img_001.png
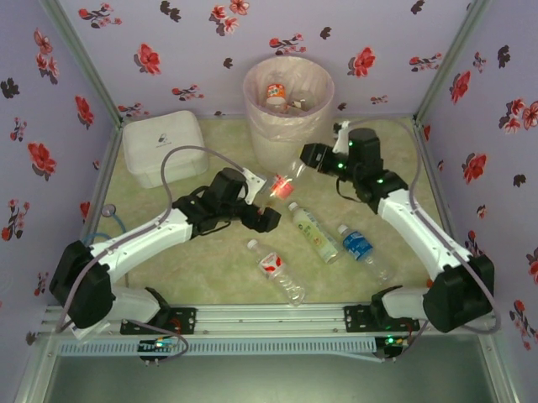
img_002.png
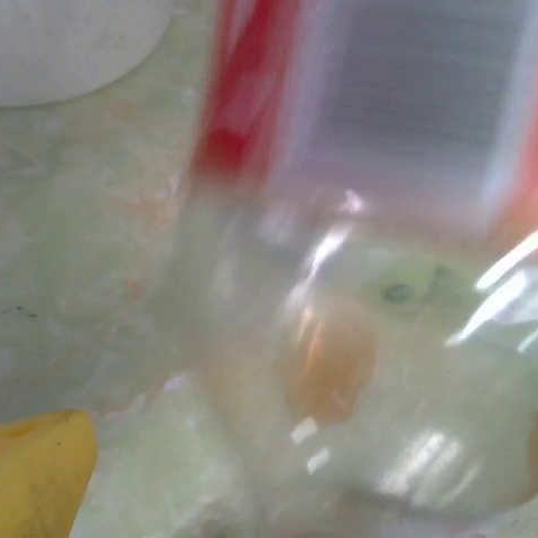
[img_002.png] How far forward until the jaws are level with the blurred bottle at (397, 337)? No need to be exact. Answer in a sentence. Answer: The gripper's remaining advance to be level with the blurred bottle at (397, 337) is 0.15 m.
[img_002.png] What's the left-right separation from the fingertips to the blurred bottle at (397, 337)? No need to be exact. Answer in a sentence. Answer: I need to move sideways to line up with the blurred bottle at (397, 337), and the move is 0.05 m right.
